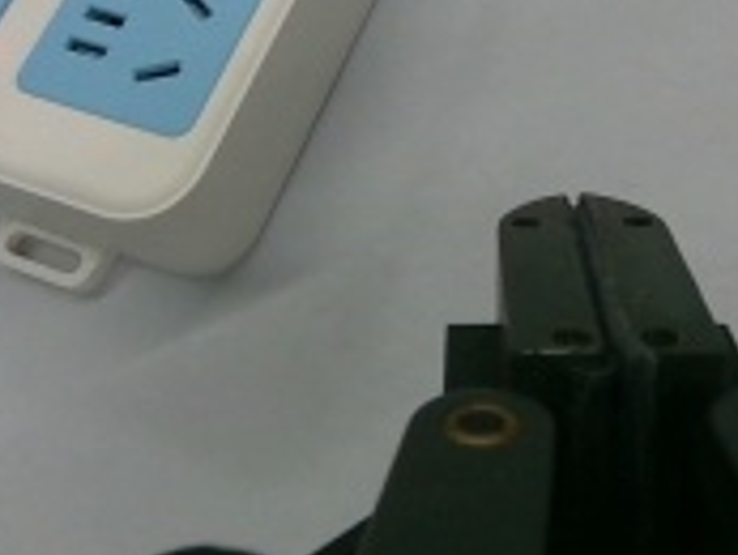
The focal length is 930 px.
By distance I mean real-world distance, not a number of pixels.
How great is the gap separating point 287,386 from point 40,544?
0.047 metres

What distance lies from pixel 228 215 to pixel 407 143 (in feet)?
0.121

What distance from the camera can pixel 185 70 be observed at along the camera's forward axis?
0.154 metres

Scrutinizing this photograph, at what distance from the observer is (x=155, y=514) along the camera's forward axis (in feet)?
0.530

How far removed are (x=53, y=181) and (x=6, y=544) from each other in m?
0.061

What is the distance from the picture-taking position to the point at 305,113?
0.563 ft

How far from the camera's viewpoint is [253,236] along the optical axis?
170mm

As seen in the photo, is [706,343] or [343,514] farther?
[343,514]

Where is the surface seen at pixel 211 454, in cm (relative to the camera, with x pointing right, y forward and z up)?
(-2.6, 16.3, -2.9)

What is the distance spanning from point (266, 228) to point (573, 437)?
0.343 feet

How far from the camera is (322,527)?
0.506 ft

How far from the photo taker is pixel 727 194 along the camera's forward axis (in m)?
0.156

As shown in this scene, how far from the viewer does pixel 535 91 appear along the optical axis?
0.563ft

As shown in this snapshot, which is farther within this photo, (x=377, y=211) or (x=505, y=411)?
(x=377, y=211)

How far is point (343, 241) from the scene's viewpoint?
0.170m

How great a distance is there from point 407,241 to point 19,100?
0.068m

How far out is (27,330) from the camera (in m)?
0.178

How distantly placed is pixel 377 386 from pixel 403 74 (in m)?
0.061

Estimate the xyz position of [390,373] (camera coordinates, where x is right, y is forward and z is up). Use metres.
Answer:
(0.004, 0.160, -0.016)

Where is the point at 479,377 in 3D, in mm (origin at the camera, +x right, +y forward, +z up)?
(11, 87, -9)
